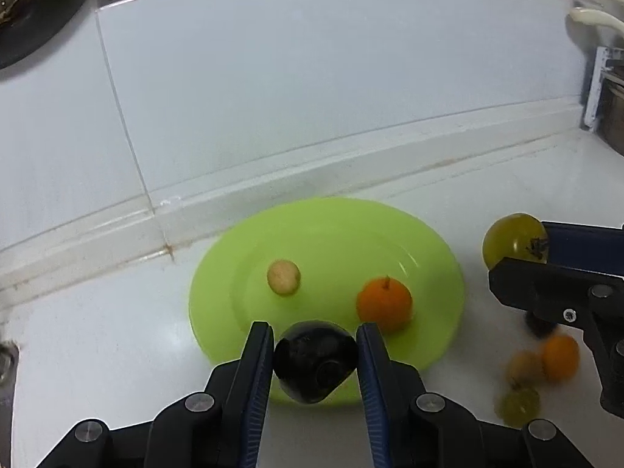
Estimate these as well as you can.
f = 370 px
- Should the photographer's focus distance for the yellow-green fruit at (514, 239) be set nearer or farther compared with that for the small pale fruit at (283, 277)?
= nearer
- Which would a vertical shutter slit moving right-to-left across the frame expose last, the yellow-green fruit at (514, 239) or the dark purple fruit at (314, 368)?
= the dark purple fruit
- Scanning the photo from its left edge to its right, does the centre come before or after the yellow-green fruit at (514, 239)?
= before
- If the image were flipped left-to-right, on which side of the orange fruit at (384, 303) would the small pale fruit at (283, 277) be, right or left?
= right
